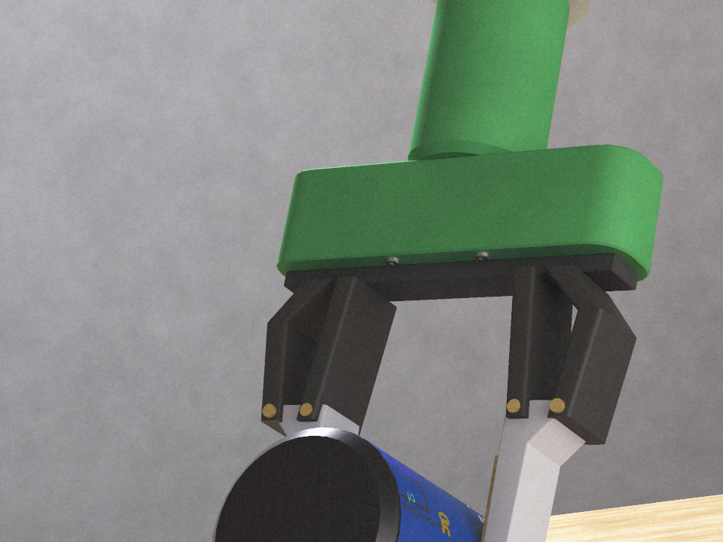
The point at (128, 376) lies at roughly 3.27 m from the camera.
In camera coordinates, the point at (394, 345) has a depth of 3.39 m.
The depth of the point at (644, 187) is 0.76 m.
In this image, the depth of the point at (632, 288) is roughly 0.76 m.
